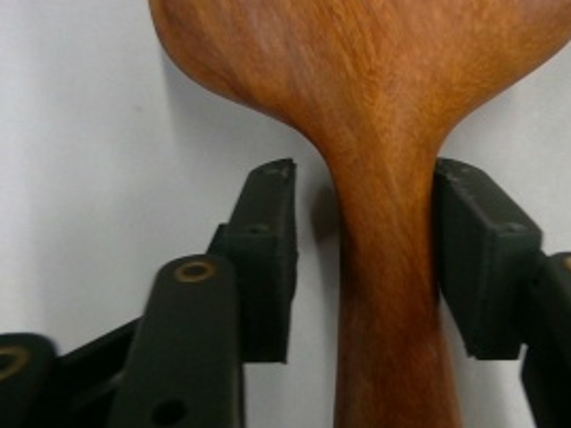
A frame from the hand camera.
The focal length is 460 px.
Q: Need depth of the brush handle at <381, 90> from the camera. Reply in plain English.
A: Maybe 0.088 m.
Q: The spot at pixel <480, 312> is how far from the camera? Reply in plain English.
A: Depth: 0.076 m.
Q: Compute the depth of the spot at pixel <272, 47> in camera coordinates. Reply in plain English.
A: The depth is 0.091 m.
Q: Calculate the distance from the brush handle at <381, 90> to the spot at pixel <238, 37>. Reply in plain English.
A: It comes to 0.030 m.
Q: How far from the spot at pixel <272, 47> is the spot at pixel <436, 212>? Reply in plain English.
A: About 0.047 m.
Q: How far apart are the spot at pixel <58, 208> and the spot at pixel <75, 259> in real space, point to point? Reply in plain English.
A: Looks like 0.014 m.
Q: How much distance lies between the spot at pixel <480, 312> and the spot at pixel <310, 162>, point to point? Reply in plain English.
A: It comes to 0.050 m.
